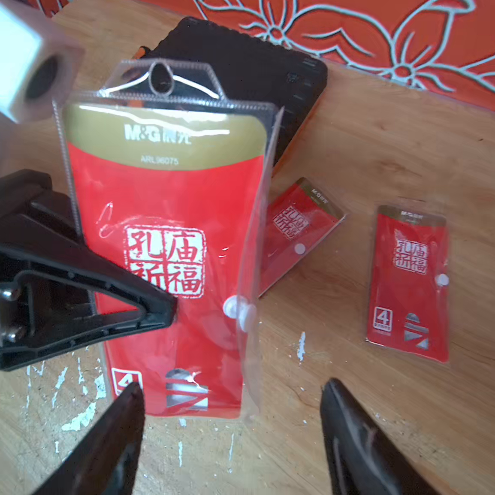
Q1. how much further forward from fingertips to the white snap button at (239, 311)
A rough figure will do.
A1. 5 centimeters

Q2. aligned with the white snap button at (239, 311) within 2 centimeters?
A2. Yes

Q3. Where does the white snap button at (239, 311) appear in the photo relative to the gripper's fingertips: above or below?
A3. Above

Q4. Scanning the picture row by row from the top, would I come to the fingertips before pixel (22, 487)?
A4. Yes

